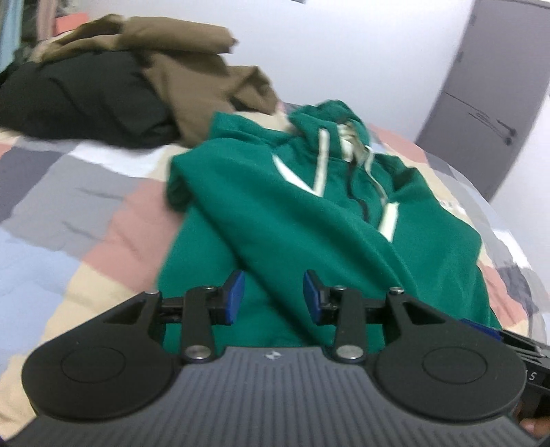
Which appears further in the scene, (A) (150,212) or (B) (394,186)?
(B) (394,186)

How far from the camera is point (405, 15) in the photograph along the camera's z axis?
124.8 cm

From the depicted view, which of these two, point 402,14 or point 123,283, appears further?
point 402,14

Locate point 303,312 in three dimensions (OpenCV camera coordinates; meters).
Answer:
(0.021, 0.076, 0.205)

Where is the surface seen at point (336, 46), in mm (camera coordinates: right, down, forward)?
(401, -1183, 1454)

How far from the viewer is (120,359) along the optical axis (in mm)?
51

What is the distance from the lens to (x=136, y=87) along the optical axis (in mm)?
381

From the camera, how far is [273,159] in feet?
1.211

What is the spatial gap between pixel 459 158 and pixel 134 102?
1876mm

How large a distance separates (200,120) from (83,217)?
27.1cm

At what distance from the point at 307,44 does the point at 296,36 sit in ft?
0.296

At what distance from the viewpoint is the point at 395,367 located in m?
0.052

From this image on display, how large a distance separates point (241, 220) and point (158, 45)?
43.9 centimetres

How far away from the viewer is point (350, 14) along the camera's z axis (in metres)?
1.292

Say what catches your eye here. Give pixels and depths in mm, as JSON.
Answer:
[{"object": "bed", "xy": [69, 220], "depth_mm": 251}]

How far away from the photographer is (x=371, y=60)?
150.4 centimetres

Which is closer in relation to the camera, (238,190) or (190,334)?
(190,334)

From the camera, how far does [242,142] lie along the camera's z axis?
35.6 centimetres
